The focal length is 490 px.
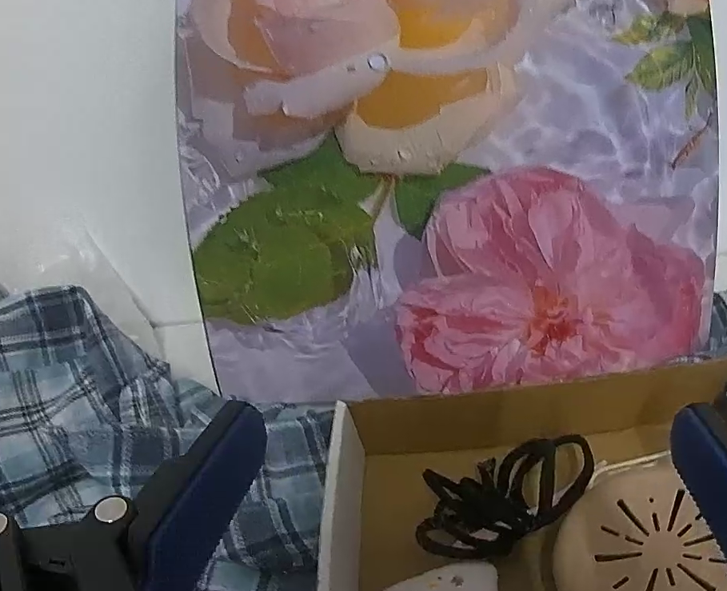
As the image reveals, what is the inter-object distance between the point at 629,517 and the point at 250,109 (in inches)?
9.92

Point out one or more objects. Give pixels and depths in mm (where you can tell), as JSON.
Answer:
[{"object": "flower-print board", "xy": [455, 140], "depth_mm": 229}, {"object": "blue plaid shirt", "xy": [29, 405]}, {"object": "cardboard box", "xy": [342, 525], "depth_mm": 178}, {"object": "beige round vented case", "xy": [645, 556], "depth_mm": 139}]

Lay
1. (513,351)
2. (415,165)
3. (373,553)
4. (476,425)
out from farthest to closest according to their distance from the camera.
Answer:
(513,351), (415,165), (476,425), (373,553)

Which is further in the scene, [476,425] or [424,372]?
[424,372]

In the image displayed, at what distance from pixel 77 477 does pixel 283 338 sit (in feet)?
0.497

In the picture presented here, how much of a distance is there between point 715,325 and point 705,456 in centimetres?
23.8

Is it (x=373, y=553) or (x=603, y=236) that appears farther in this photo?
(x=603, y=236)

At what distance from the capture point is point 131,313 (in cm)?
34.6

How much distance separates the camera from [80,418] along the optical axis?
23.5 centimetres

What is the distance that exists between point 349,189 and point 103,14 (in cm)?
22.0

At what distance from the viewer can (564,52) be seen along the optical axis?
0.687ft

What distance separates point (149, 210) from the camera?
33.4 cm

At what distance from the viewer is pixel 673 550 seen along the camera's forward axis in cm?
13.7

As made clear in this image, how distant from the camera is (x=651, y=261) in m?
0.236

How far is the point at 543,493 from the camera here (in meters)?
0.187

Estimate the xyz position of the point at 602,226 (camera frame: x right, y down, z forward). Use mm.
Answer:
(124, -36, 233)

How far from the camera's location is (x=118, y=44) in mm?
271

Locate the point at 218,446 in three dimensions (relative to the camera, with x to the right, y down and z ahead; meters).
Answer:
(-0.031, 0.031, 0.095)
